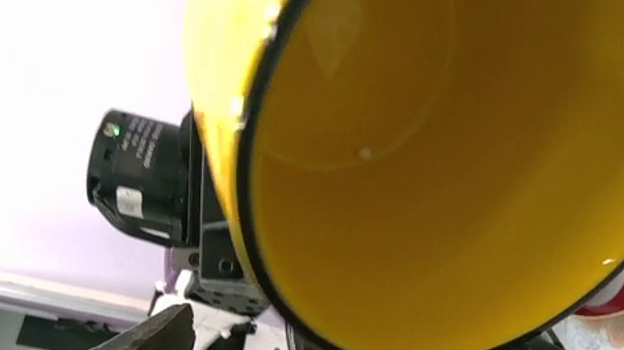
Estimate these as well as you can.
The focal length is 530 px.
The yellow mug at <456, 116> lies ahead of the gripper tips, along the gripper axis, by 1.3 inches.
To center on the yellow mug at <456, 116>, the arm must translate right.
